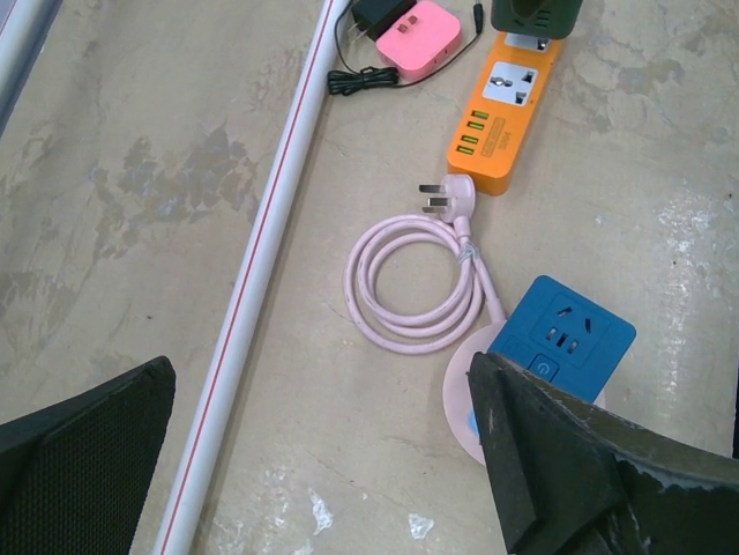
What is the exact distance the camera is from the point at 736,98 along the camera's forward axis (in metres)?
0.377

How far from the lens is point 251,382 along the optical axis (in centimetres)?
38.9

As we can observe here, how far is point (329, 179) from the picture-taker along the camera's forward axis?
42.6cm

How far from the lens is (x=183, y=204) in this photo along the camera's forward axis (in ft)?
1.483

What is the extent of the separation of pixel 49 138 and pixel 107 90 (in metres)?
0.080

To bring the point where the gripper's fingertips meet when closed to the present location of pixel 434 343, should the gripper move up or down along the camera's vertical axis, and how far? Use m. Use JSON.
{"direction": "down", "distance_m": 0.023}

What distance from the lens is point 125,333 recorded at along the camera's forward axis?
1.396 feet

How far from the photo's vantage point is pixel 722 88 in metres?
0.381

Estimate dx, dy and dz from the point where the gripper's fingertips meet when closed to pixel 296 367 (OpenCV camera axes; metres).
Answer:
(-0.045, 0.044, 0.237)

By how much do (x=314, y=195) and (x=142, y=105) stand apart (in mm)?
224

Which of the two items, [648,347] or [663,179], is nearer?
[648,347]

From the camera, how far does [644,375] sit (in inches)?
13.22

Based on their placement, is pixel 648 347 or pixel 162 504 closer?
pixel 648 347

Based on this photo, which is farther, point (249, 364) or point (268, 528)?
point (249, 364)

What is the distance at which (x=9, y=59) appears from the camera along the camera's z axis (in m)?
0.536

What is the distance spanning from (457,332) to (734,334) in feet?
0.594

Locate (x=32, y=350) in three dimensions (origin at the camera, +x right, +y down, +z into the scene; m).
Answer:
(-0.308, 0.067, 0.441)

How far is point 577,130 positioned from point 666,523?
0.386m

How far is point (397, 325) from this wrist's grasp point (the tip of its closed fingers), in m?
0.231

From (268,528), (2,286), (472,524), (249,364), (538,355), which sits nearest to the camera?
(538,355)

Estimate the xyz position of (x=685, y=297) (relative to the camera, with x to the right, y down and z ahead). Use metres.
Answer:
(0.217, 0.014, 0.345)

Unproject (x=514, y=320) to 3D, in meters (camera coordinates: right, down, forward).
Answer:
(0.080, 0.024, 0.276)

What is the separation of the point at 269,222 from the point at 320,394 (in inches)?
5.59

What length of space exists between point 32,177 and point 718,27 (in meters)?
0.640

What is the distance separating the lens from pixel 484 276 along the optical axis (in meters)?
0.362

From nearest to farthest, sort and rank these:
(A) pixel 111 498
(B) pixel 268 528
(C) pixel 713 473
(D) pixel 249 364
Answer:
(C) pixel 713 473, (A) pixel 111 498, (B) pixel 268 528, (D) pixel 249 364

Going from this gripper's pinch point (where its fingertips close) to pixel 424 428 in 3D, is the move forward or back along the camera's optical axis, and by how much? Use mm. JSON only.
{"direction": "forward", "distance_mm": 206}
